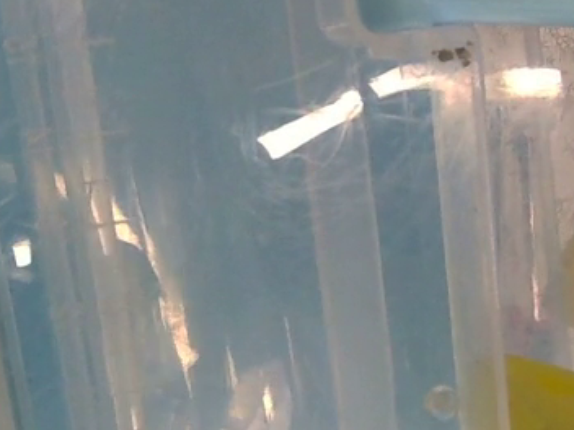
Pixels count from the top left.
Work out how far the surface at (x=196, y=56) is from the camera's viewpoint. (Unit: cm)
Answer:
21.3
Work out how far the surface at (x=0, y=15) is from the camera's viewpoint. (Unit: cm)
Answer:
18.1
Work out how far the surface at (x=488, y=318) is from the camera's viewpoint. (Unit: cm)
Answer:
26.7
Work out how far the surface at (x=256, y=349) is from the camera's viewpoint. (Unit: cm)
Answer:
22.7
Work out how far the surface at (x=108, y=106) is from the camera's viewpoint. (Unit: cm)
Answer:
20.1
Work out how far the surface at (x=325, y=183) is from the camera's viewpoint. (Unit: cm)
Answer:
23.4
